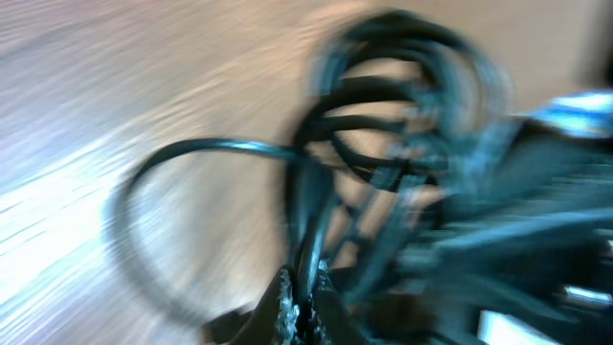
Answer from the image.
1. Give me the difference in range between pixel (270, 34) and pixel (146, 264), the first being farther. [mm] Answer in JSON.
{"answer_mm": 190}
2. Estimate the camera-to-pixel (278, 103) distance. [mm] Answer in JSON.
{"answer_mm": 469}
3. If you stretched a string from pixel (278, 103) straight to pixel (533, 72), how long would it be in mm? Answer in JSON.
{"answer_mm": 533}
